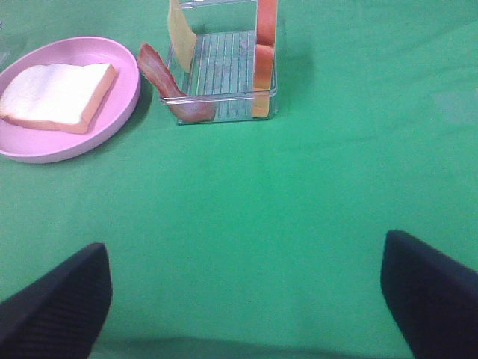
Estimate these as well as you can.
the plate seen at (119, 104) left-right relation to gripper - left
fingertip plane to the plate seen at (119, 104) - 36 centimeters
